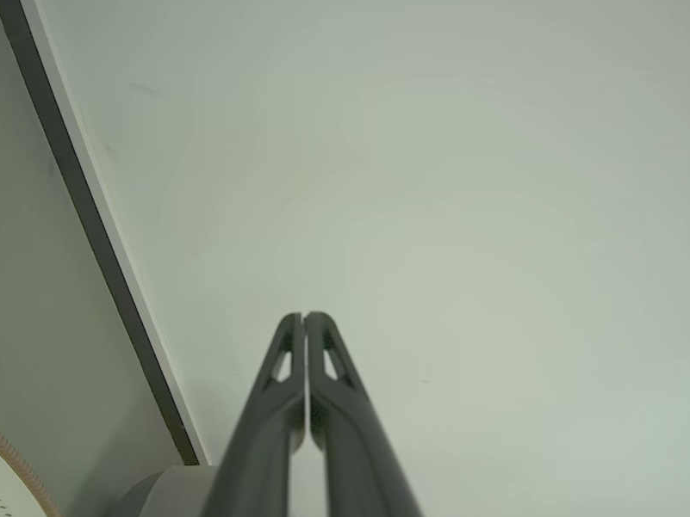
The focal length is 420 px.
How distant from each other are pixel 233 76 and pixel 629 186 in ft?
2.07

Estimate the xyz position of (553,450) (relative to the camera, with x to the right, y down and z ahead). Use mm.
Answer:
(456, 421, 930)

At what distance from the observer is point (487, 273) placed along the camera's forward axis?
76.2cm

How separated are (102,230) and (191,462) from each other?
0.61 meters

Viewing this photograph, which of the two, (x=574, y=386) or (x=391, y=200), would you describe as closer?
(x=391, y=200)

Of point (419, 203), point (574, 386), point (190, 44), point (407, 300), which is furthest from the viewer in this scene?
point (574, 386)

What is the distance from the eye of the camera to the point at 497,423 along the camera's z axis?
900 mm

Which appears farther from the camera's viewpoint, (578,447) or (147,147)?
(578,447)

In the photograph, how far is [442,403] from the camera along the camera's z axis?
880 mm

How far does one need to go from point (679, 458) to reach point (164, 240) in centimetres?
116.8

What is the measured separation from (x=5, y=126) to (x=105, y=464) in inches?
23.04

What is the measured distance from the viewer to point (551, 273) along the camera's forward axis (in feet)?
2.50

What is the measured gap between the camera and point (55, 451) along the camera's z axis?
57.4 cm

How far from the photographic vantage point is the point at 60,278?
0.64 m

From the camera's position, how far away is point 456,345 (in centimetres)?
82.3

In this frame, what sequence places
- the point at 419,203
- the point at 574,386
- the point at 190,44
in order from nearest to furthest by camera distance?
the point at 190,44 < the point at 419,203 < the point at 574,386

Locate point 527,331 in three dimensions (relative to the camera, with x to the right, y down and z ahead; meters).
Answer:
(0.338, 0.138, 0.809)

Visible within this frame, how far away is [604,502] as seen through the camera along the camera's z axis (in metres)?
1.00

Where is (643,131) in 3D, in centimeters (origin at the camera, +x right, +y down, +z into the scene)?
(43.5, -18.6, 66.8)

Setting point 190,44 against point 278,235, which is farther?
point 278,235

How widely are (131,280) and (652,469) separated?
1.18m

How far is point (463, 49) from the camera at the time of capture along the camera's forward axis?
2.048ft

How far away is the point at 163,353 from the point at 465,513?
2.715ft
